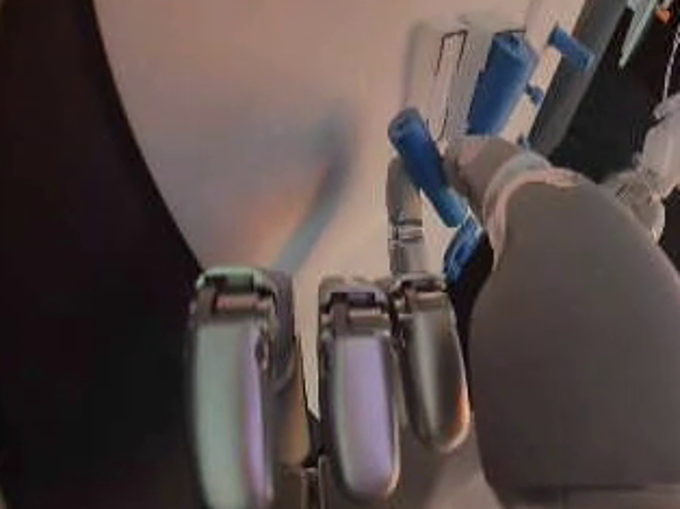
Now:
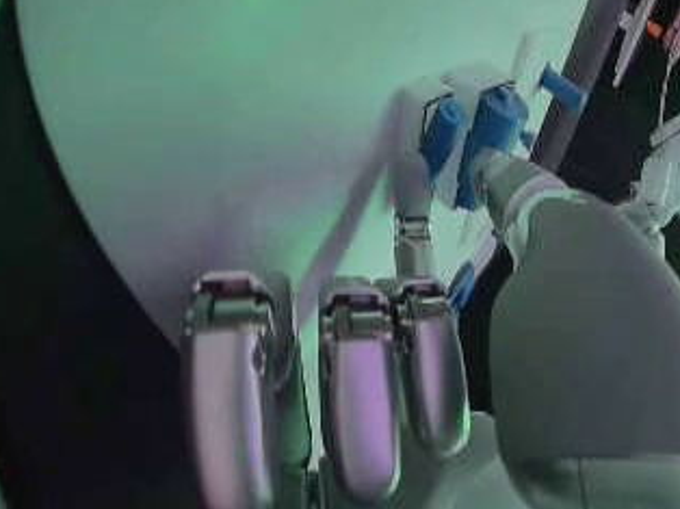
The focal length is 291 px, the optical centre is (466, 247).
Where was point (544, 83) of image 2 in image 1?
[553, 41]
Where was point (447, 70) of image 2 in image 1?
[463, 10]
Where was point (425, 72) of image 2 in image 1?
[443, 9]
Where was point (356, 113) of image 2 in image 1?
[379, 38]
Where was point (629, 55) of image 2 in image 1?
[636, 36]
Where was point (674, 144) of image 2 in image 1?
[677, 117]
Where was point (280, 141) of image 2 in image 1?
[309, 52]
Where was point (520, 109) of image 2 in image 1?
[531, 56]
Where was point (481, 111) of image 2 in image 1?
[494, 52]
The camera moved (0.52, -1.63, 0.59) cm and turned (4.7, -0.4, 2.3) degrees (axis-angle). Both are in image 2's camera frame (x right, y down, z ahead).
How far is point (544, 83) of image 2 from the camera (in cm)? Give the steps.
Match in image 1: (553, 41)
Lens distortion: too large to triangulate
Depth ~ 23.8 cm
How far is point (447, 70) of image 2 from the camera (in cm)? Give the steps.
Match in image 1: (463, 10)
Lens distortion: too large to triangulate
Depth ~ 13.5 cm
